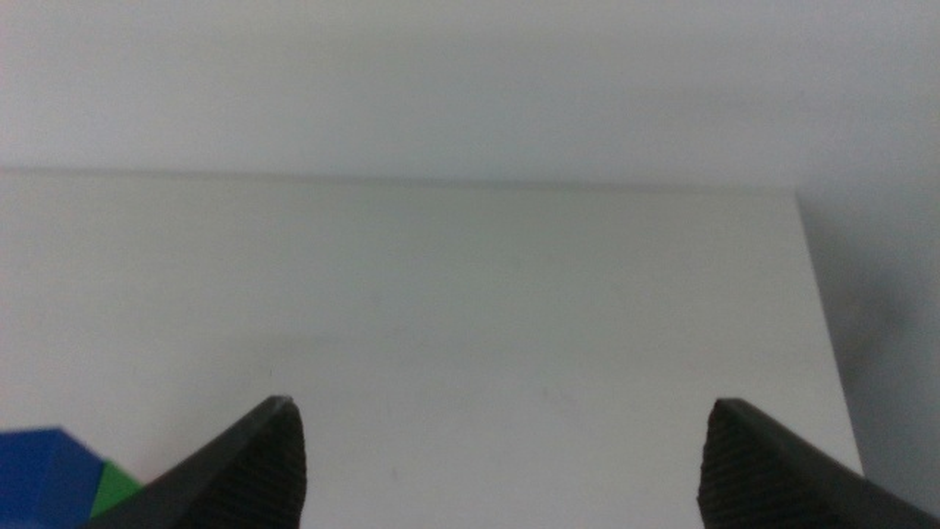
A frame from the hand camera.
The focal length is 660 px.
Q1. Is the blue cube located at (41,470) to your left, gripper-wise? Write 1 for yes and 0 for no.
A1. 1

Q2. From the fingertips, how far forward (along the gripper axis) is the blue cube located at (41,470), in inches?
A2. roughly 8.3 in

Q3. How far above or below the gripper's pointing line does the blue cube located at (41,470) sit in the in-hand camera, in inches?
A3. down 6.5 in

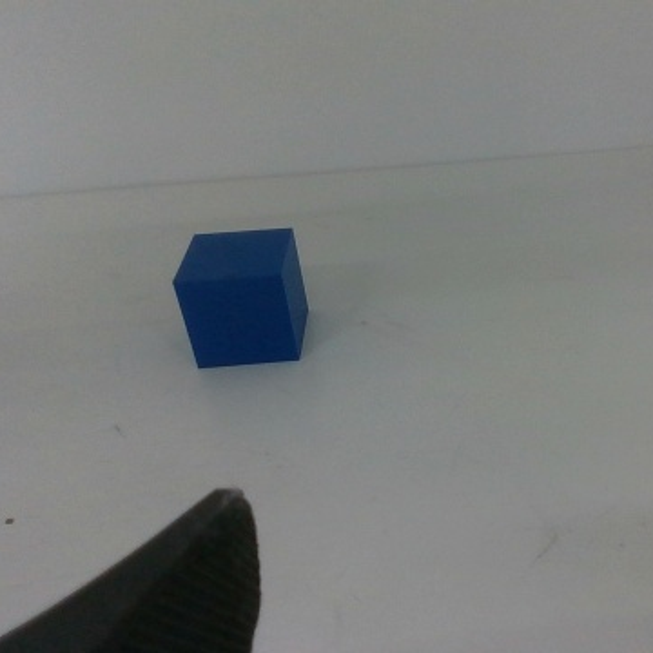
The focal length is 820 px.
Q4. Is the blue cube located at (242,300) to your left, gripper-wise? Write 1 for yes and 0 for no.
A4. 1

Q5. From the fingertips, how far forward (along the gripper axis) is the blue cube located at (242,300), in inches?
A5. roughly 10.7 in

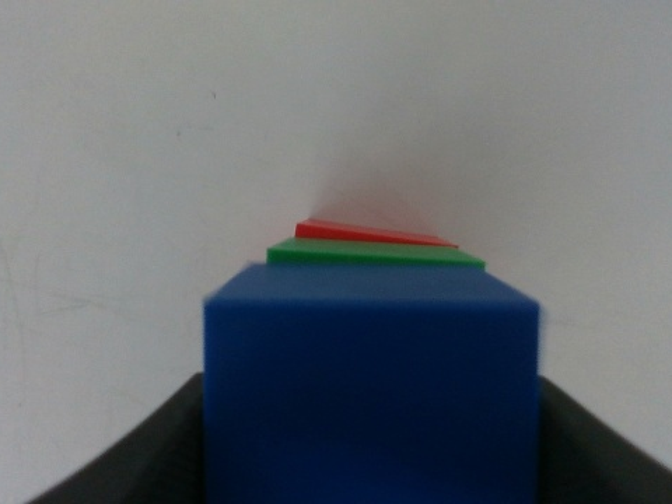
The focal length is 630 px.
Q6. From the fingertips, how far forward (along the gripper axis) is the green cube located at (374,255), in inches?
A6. roughly 2.3 in

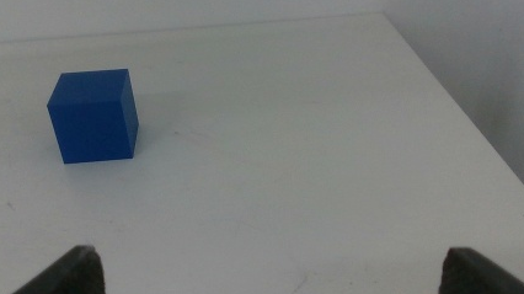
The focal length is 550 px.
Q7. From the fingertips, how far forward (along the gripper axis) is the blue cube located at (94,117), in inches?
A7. roughly 10.7 in

